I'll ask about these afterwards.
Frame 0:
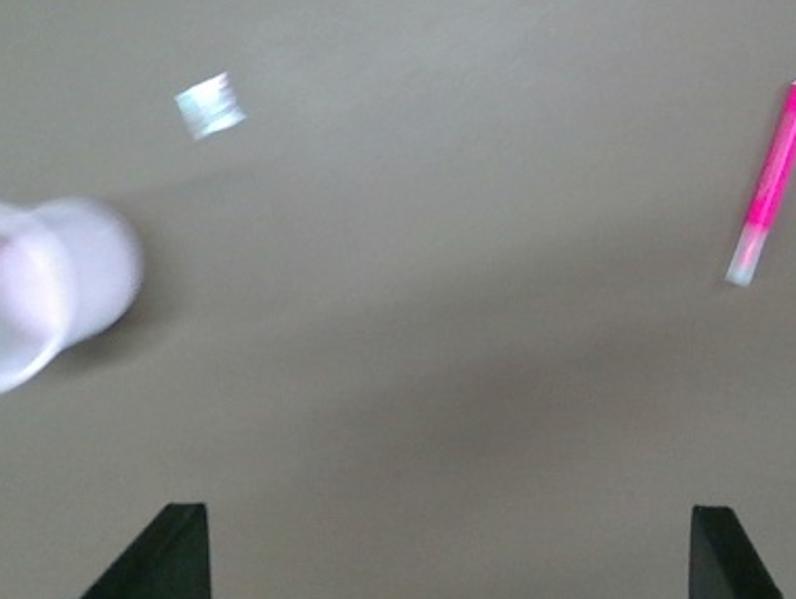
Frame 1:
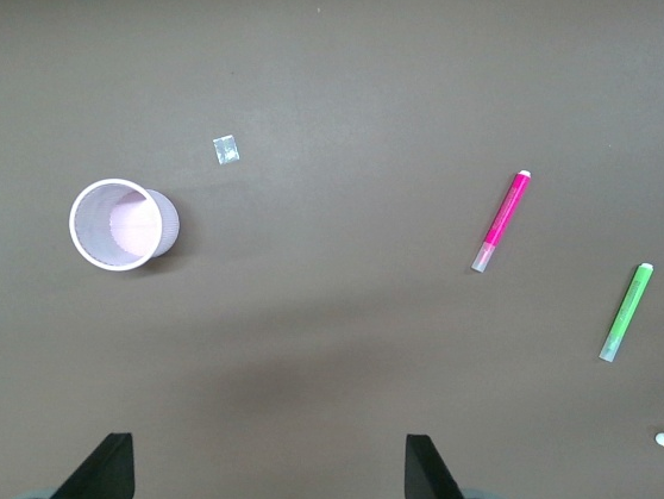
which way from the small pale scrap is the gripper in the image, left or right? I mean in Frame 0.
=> right
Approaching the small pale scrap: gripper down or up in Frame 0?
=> up
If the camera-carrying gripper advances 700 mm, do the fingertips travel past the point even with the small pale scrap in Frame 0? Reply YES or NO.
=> YES
